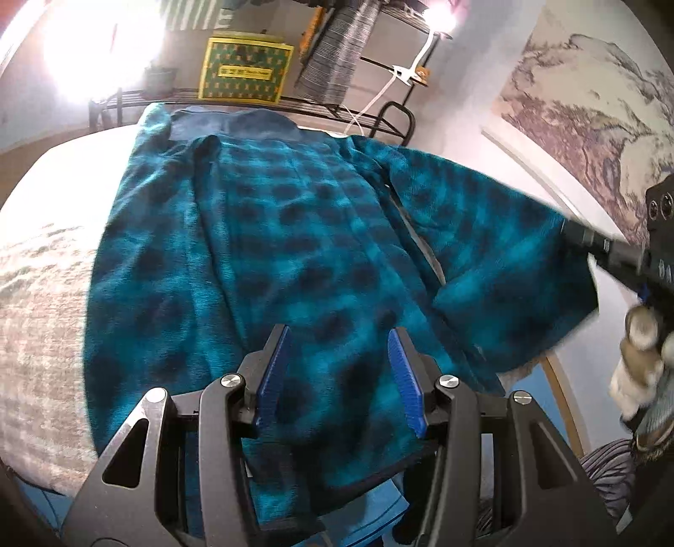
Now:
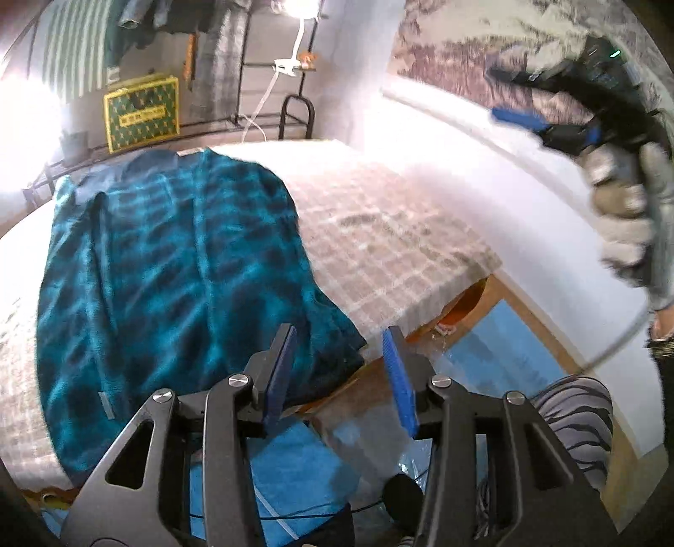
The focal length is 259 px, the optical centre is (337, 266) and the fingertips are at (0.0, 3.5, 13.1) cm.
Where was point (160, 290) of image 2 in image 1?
[302, 294]
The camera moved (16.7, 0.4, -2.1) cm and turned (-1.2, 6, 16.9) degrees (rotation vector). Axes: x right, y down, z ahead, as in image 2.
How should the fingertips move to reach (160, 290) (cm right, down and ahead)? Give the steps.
Match in image 1: (302, 294)
Lens distortion: too large to triangulate
Depth ≈ 25.5 cm
Right of the camera ≈ -21.0 cm
Down from the camera ≈ 3.0 cm
Offset = (right, down, depth) − fingertips = (-21.0, 3.0, 25.5) − (0.0, 3.5, 13.1) = (-21.0, -0.5, 12.4) cm
Between the fingers? no
